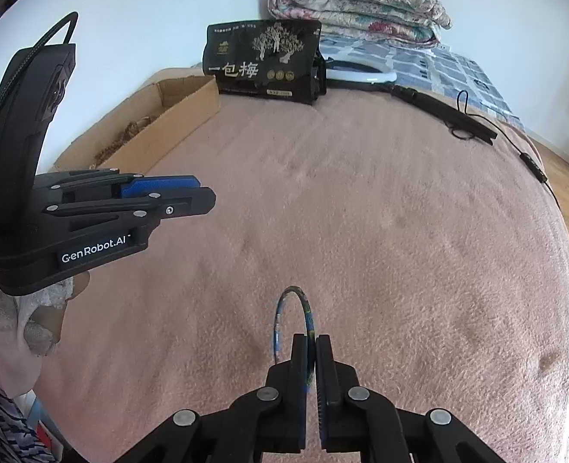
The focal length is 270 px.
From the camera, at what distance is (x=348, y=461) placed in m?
0.12

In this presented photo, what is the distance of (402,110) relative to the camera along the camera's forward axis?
404 mm

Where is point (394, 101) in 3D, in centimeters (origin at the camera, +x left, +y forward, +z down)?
(-19.7, 42.8, -25.3)

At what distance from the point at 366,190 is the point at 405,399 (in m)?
0.21

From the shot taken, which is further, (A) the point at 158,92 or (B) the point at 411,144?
(A) the point at 158,92

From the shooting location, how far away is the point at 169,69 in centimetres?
62.1

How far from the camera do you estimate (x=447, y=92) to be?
51.9 centimetres

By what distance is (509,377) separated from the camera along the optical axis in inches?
5.47

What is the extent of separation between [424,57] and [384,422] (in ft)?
3.80

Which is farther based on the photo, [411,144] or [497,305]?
[411,144]

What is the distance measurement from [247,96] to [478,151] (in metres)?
0.41

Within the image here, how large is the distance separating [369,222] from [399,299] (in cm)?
8.1

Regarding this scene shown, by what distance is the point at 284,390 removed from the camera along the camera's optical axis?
73 millimetres

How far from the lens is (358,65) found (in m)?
0.57

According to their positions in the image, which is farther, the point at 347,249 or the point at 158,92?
the point at 158,92

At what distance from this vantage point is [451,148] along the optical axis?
332 mm

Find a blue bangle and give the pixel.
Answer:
[278,316]

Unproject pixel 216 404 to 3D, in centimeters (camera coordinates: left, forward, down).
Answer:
(5.2, 15.8, 12.2)
